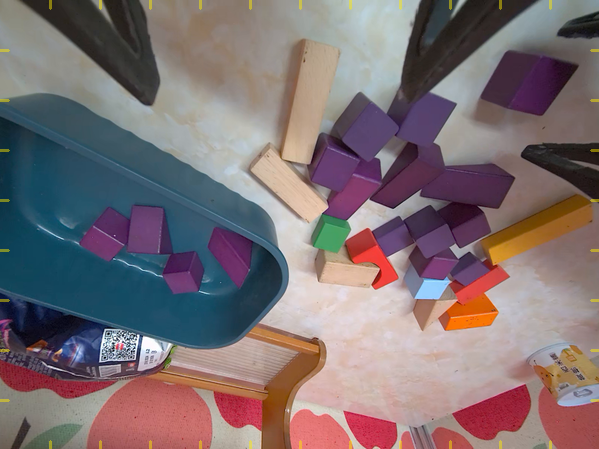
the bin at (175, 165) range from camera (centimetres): 19.4
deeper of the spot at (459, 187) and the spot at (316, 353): spot at (316, 353)
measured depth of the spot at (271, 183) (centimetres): 21.6
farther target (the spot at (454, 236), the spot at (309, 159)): spot at (454, 236)
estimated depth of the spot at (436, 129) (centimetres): 18.7
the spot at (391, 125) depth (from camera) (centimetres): 18.2
